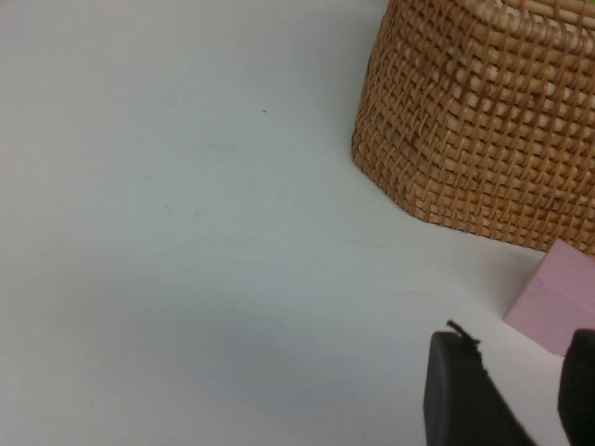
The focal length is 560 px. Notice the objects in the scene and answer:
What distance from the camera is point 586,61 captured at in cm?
24.0

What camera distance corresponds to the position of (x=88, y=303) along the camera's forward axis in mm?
235

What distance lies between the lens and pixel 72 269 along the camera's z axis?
0.808ft

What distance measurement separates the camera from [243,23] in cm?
44.5

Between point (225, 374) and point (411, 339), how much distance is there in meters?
0.087

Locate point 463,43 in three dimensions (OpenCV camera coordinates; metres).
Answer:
(0.074, -0.080, 0.252)

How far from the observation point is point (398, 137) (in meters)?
0.301

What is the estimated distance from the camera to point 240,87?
14.86 inches

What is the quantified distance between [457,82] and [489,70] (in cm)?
1.6

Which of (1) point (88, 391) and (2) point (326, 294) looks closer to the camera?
(1) point (88, 391)

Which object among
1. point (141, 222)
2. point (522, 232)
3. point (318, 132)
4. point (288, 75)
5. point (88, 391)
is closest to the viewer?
point (88, 391)

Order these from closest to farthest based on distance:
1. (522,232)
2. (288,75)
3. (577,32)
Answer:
(577,32), (522,232), (288,75)

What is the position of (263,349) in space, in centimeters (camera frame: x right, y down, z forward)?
(-1.5, 5.3, 23.5)

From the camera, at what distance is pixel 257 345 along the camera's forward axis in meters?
0.236

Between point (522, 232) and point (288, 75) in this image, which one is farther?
point (288, 75)

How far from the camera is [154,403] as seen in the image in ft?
0.688

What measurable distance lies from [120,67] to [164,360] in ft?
0.723

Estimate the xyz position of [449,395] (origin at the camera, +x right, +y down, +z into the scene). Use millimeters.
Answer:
(24, 27, 89)

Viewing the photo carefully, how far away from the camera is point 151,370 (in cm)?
21.9

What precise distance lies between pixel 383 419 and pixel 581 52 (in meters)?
0.174

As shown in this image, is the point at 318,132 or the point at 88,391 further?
the point at 318,132

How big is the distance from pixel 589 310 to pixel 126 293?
20.1 cm

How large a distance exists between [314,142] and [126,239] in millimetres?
137
